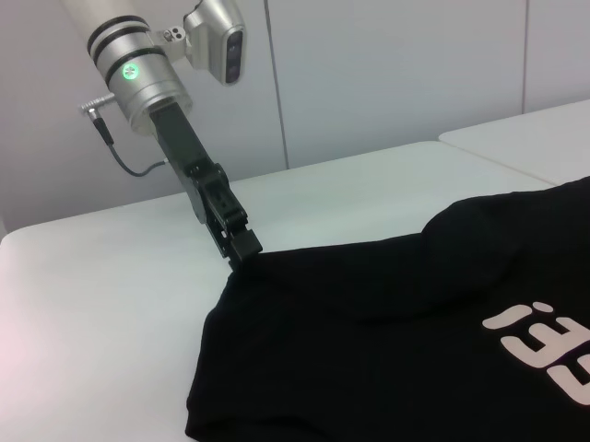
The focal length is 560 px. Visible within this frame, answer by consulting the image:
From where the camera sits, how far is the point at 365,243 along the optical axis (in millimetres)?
514

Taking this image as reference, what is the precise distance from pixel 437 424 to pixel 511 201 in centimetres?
29.9

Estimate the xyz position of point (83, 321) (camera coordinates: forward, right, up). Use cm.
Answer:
(46.4, -17.9, -8.2)

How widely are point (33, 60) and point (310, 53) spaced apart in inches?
13.44

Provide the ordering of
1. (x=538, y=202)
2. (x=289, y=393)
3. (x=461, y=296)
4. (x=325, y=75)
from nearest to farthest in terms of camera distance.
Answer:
(x=289, y=393), (x=461, y=296), (x=538, y=202), (x=325, y=75)

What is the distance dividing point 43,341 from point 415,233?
1.087 ft

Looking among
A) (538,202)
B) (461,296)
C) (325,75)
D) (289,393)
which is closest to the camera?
(289,393)

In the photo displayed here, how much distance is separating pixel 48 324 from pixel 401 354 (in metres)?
0.29

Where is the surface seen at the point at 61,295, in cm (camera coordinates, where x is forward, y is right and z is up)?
(51.2, -21.8, -6.6)

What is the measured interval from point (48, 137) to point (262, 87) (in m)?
0.28

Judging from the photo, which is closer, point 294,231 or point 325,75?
point 294,231

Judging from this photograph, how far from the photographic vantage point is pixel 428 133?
84.0 cm

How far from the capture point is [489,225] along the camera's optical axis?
20.43 inches

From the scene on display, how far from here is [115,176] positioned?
2.471 feet

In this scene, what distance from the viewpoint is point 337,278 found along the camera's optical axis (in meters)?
0.47

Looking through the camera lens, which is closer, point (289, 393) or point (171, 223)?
point (289, 393)

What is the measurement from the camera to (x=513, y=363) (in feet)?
1.16

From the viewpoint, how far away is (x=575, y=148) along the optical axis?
691 mm

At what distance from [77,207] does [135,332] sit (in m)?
0.38

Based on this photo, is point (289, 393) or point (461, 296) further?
point (461, 296)

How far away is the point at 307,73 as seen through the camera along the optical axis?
0.76m

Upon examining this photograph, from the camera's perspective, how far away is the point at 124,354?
413mm

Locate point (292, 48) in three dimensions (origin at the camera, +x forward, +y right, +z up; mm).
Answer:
(740, -11, 230)
